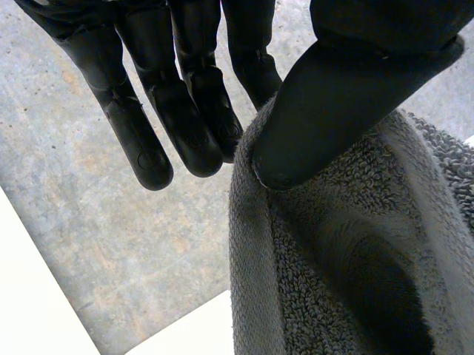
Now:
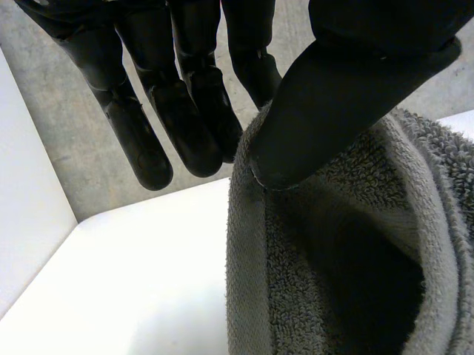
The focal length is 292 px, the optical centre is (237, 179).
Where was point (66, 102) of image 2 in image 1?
[82, 251]
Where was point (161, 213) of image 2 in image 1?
[192, 337]
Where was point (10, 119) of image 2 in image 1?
[36, 285]
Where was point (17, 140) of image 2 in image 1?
[44, 305]
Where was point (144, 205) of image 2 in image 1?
[172, 331]
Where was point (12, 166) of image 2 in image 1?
[44, 335]
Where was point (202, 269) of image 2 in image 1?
out of view
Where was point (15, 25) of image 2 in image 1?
[32, 198]
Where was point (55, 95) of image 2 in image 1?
[72, 248]
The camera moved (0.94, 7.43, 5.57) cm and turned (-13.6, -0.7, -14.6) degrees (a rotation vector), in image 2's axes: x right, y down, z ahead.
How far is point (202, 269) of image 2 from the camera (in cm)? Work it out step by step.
Match in image 1: out of view, so can't triangulate
Estimated depth ≈ 39.0 cm
